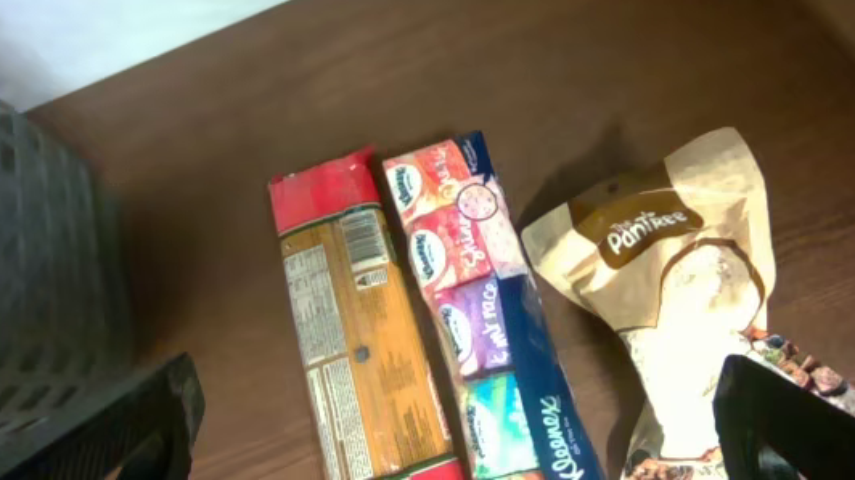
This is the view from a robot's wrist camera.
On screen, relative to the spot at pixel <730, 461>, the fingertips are higher.
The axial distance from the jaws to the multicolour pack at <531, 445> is 12 centimetres.
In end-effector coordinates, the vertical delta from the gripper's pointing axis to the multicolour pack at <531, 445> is 17 centimetres down.
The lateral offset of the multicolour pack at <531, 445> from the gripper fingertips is 4 centimetres to the right.
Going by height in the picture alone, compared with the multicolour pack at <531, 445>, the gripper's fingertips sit higher.
